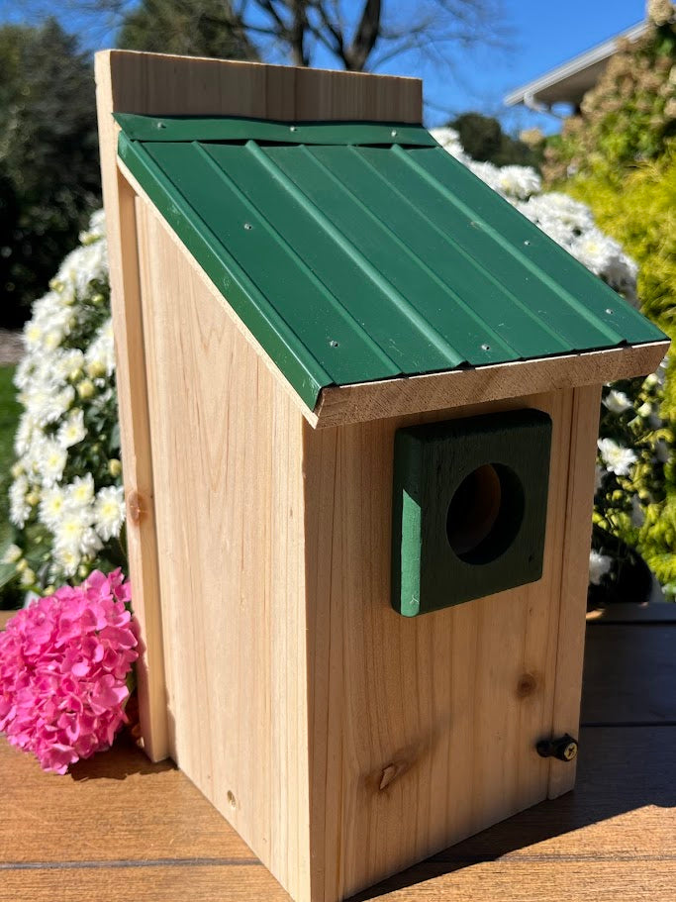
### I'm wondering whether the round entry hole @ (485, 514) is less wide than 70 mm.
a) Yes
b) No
a)

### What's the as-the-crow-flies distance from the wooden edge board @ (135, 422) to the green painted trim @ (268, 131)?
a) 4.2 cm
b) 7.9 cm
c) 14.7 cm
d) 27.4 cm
c)

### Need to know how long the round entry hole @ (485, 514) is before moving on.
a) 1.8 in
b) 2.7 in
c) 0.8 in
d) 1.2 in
a)

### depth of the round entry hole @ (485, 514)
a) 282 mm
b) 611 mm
b)

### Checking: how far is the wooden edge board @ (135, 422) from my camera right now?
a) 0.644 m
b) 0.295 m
a)

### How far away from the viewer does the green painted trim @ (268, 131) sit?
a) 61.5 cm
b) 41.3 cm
a)

